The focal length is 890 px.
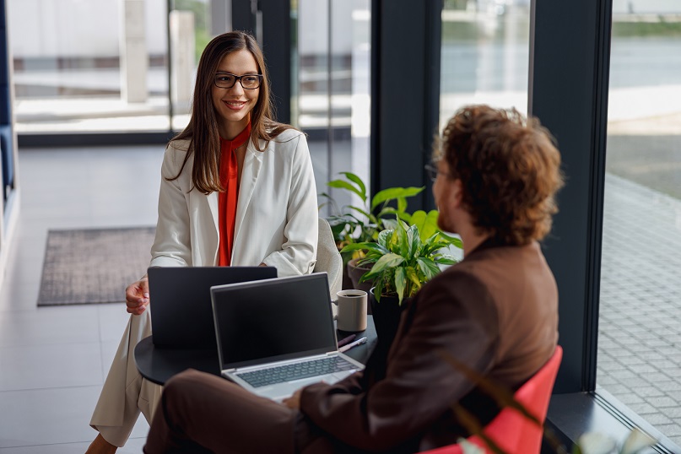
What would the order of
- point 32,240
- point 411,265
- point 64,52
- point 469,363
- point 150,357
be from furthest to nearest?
point 64,52 → point 32,240 → point 411,265 → point 150,357 → point 469,363

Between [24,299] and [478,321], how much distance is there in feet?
13.4

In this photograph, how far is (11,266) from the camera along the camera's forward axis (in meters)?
5.90

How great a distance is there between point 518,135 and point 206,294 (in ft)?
3.03

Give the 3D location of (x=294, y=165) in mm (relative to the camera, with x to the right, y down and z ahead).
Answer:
(-149, -201, 2906)

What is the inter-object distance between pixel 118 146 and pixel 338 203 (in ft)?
21.2

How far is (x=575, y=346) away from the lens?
3098 mm

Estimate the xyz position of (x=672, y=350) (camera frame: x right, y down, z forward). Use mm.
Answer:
(1009, 375, 2689)

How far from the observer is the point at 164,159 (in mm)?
2914

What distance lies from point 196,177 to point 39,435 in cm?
125

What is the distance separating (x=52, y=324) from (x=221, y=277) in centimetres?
277

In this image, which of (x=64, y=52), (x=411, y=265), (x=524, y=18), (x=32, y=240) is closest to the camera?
(x=411, y=265)

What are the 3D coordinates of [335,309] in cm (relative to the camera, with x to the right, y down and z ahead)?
(-2, 25, 265)

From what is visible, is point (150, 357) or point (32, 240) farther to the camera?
point (32, 240)

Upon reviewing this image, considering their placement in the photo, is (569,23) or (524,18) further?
(524,18)

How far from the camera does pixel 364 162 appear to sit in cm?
507

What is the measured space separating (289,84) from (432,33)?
286 cm

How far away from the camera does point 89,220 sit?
290 inches

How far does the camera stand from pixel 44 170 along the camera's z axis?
32.0 feet

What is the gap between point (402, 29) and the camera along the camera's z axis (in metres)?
4.29

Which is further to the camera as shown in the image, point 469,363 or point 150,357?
point 150,357

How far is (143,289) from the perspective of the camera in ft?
8.55

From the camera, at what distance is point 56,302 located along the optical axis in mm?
5035
